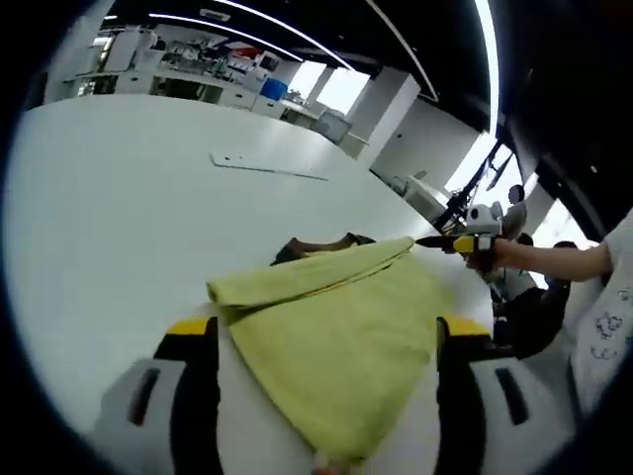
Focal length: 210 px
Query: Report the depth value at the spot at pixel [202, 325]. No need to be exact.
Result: 8 centimeters, roughly.
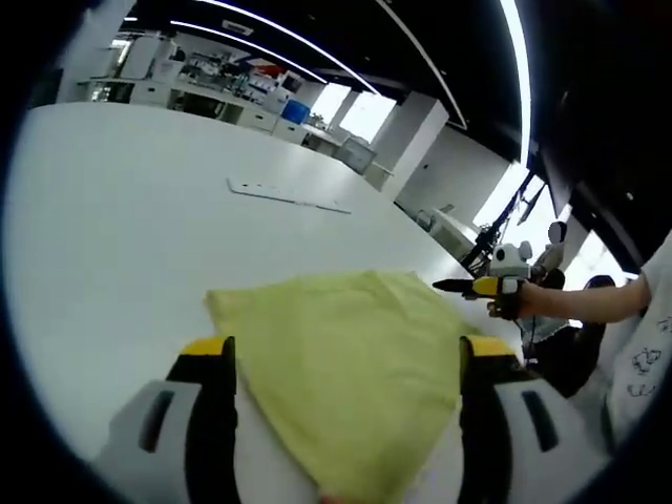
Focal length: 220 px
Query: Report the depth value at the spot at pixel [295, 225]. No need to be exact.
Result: 34 centimeters, roughly.
